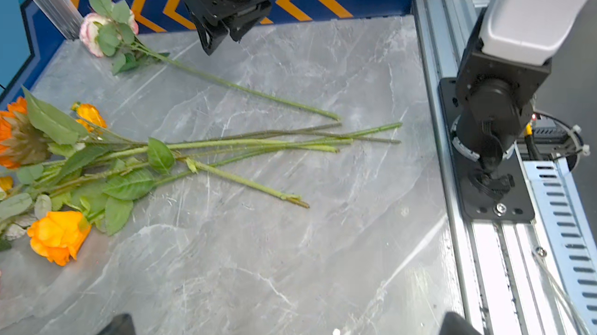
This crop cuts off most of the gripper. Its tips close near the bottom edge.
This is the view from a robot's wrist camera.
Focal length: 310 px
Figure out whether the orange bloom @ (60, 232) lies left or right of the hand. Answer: left
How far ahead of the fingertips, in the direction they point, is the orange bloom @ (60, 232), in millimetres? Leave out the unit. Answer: 239
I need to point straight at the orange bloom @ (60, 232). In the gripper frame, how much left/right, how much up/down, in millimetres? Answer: left: 272, down: 163
